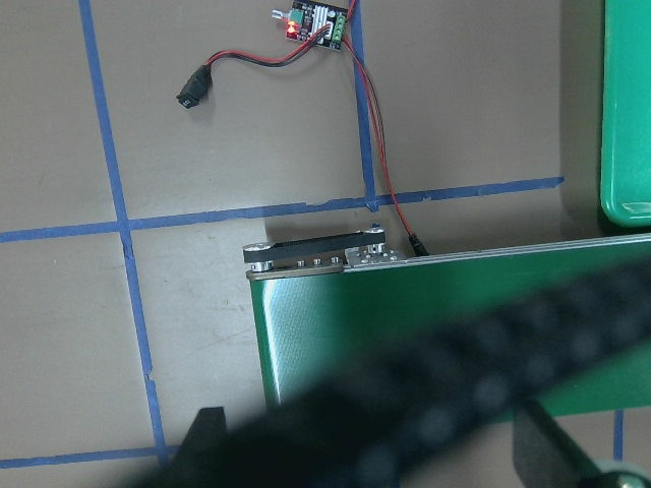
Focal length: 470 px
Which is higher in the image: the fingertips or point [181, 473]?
the fingertips
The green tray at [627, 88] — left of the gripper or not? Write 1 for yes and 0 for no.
0
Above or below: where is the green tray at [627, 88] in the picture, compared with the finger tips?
above
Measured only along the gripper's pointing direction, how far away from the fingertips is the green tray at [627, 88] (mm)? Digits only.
295
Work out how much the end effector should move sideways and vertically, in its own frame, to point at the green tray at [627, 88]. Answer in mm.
right by 260 / up by 170
